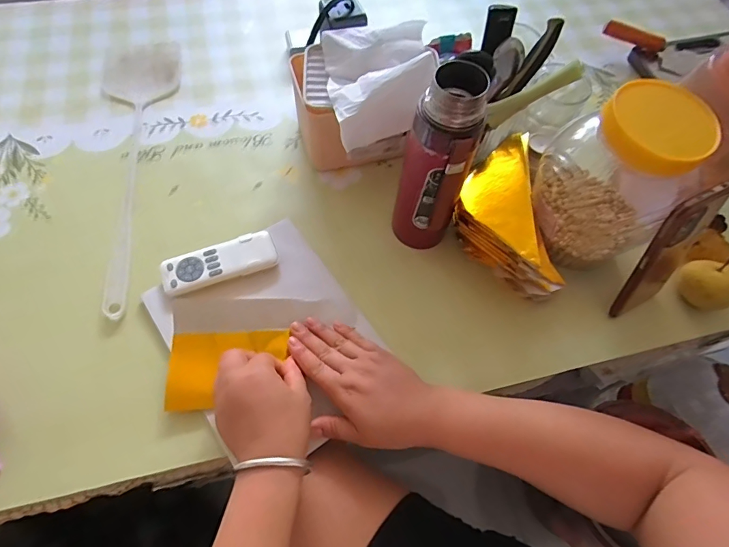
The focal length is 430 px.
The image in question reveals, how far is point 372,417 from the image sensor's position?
394 millimetres

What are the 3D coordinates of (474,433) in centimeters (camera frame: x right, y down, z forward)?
(9.7, 14.1, 38.0)

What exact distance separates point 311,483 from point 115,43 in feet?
2.332

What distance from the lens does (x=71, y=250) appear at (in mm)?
504

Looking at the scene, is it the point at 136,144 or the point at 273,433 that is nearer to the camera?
the point at 273,433

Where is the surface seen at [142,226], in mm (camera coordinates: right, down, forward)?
(-268, -56, 520)

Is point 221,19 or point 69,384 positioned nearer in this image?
point 69,384

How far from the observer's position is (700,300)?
49.1 centimetres

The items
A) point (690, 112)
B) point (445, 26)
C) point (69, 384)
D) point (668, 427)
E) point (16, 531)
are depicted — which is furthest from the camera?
point (445, 26)

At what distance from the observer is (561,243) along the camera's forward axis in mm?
487

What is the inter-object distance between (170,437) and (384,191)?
37.2cm

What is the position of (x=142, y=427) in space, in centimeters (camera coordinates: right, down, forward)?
(-22.0, 15.2, 42.5)

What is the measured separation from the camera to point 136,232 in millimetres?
516

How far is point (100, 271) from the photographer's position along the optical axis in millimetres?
490

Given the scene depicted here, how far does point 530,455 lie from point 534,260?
0.604ft

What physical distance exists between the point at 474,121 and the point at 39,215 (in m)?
0.521

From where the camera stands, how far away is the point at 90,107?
614 millimetres

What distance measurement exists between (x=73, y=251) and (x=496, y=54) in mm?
548

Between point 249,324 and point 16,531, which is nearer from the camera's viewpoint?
point 249,324

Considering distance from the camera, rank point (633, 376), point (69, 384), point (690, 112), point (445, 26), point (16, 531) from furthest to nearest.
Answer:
point (633, 376), point (445, 26), point (16, 531), point (69, 384), point (690, 112)

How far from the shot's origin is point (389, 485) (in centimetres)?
44.1

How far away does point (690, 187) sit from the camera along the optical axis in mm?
418

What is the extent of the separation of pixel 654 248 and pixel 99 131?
68.4cm
